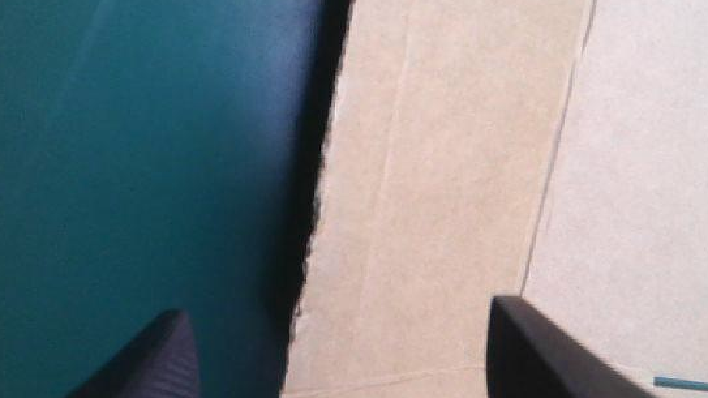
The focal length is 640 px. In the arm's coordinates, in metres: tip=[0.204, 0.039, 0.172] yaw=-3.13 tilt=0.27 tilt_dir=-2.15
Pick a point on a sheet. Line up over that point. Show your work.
Sheet: at (443, 162)
Spot straight below the gripper: (290, 234)
Gap right in the image ≈ 0.053 m
Gap up in the image ≈ 0.022 m
Image right, in the arm's axes = (cos(yaw), sin(yaw)) = (cos(-3.13), sin(-3.13)) = (-1.000, -0.012)
Image up, in the arm's axes = (-sin(yaw), cos(yaw)) = (0.012, -1.000)
Move = gap right × image right + gap up × image up = 0.053 × (-1.000, -0.012) + 0.022 × (0.012, -1.000) = (-0.053, -0.023) m
Target = tip + move = (0.204, 0.039) + (-0.053, -0.023) = (0.151, 0.016) m
Distance to move = √((-0.053)² + (-0.023)²) = 0.058 m
Lined up to begin with (within 0.02 m)? 0.058 ≥ 0.02, so no
